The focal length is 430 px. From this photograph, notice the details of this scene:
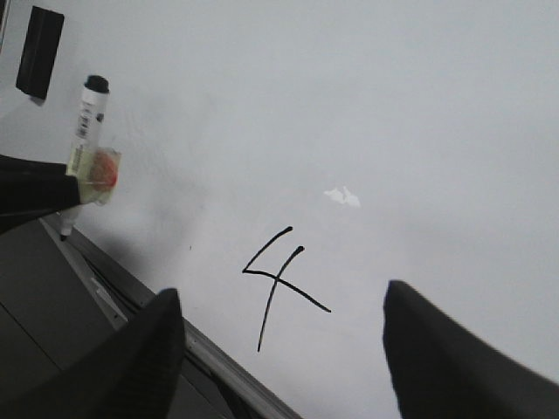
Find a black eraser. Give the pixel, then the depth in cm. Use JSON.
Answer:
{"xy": [39, 52], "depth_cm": 59.8}

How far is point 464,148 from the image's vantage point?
0.819ft

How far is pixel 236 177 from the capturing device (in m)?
0.374

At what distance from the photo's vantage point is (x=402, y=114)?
0.277 metres

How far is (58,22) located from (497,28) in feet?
1.894

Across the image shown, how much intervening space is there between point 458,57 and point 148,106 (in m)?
0.328

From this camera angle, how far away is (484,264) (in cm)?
23.8

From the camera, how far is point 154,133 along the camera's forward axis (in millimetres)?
457

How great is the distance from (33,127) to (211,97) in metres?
0.390

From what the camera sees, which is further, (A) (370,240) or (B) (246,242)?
(B) (246,242)

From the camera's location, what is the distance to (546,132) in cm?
22.3

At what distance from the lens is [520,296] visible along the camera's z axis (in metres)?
0.225

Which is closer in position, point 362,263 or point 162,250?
point 362,263

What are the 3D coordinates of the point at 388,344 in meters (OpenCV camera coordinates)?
(0.027, 0.037, 0.111)

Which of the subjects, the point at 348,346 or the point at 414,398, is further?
the point at 348,346

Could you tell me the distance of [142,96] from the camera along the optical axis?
47.3 cm

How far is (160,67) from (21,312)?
965 millimetres

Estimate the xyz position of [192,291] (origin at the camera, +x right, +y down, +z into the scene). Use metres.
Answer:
(-0.084, 0.085, 0.399)
